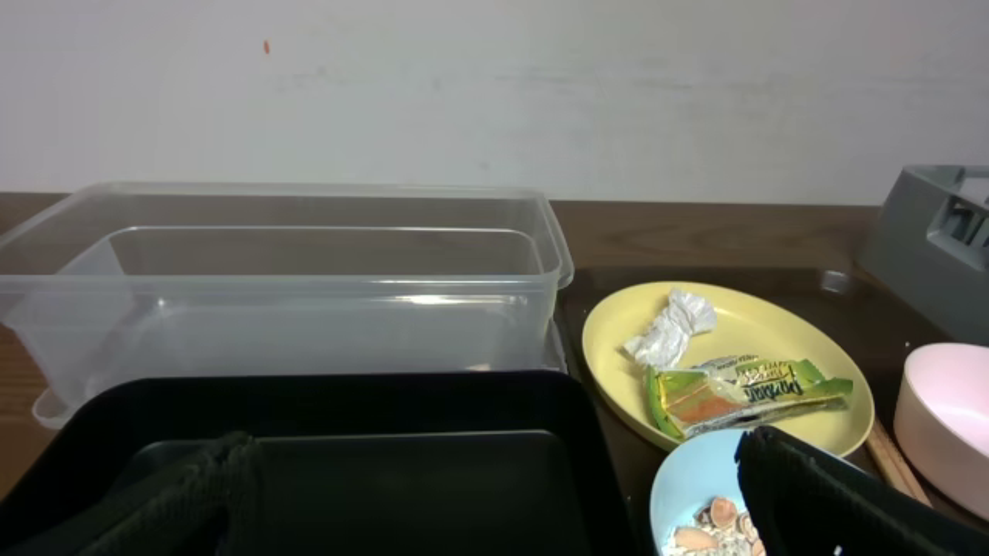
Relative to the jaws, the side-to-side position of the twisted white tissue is 0.142 m right.
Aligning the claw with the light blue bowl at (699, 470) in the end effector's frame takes 0.103 m right and 0.127 m down.
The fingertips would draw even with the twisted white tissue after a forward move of 0.254 m.
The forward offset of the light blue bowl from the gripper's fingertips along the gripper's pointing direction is 0.115 m.
